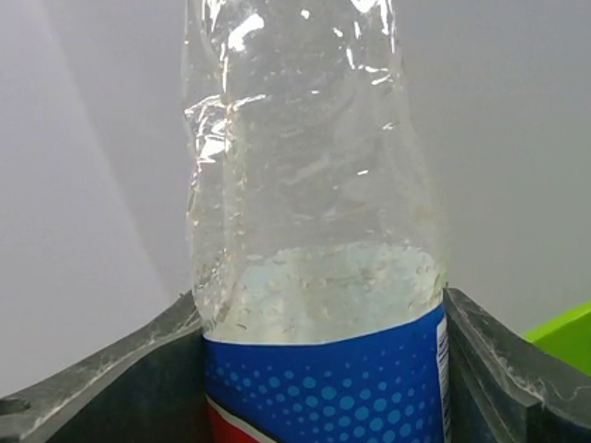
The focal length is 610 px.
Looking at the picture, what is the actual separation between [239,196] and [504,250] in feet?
2.24

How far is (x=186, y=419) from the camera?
10.5cm

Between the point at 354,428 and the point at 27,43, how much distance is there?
0.91 m

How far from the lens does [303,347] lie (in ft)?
0.32

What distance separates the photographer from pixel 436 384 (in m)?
0.10

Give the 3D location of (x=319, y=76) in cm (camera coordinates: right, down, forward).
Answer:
(0.4, -2.4, 10.2)

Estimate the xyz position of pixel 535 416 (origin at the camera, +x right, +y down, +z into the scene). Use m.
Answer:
(0.028, 0.023, 0.070)

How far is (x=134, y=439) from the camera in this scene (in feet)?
0.26

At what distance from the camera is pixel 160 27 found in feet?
2.69

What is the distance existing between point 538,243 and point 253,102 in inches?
26.56

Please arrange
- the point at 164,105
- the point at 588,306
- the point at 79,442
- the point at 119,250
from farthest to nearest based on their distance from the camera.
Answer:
the point at 119,250 → the point at 164,105 → the point at 588,306 → the point at 79,442

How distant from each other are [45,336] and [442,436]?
85.8 cm

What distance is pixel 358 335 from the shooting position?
0.10 m

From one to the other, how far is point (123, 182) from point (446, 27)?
57.2cm

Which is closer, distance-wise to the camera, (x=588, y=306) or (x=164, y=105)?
(x=588, y=306)

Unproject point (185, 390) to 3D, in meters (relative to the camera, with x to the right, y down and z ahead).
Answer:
(-0.018, 0.028, 0.104)

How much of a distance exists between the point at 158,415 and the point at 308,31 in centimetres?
6.5

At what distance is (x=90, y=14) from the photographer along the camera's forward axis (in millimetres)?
872

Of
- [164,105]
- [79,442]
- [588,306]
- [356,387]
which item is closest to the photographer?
[79,442]

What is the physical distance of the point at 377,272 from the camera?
102mm

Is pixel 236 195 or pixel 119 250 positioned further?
pixel 119 250

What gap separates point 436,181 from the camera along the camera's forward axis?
2.420 ft

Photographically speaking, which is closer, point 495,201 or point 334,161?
point 334,161
